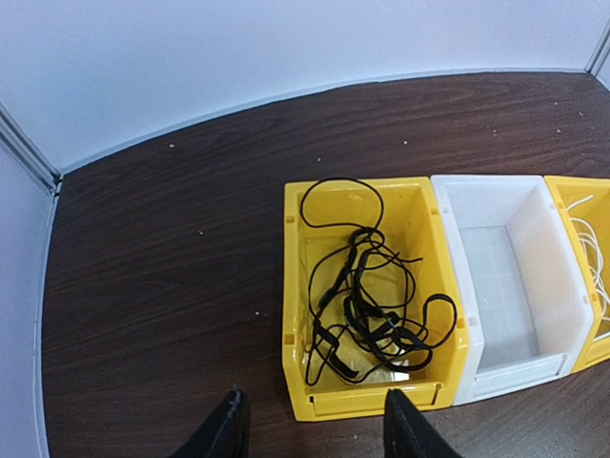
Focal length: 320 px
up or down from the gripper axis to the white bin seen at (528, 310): down
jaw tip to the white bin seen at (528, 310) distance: 0.27 m
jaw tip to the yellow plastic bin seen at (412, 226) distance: 0.21 m
